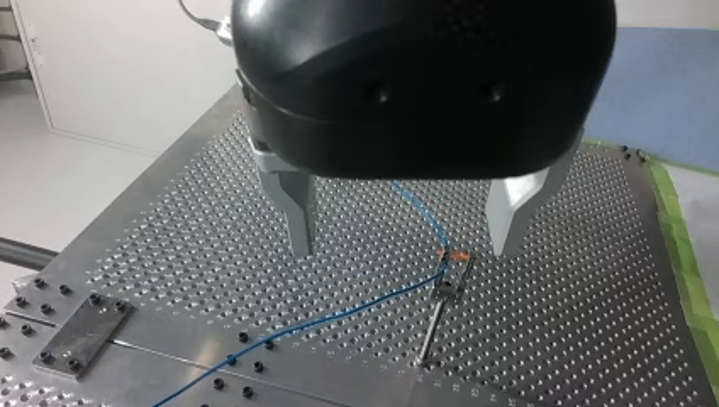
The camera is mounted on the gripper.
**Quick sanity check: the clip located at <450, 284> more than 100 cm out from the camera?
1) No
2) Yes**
1

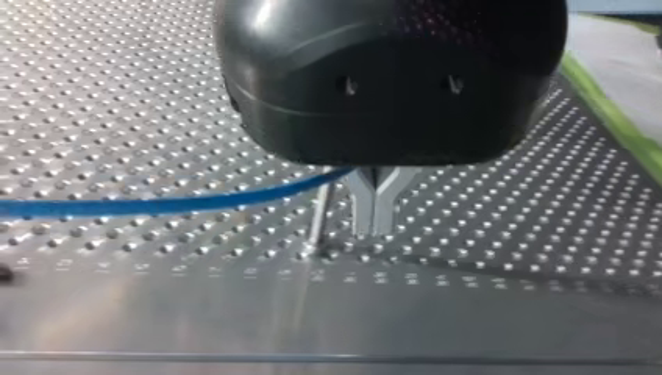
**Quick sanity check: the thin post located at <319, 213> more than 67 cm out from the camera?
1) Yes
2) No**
2

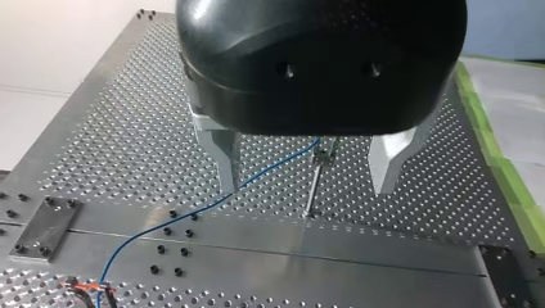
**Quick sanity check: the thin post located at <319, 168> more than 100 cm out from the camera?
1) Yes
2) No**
2

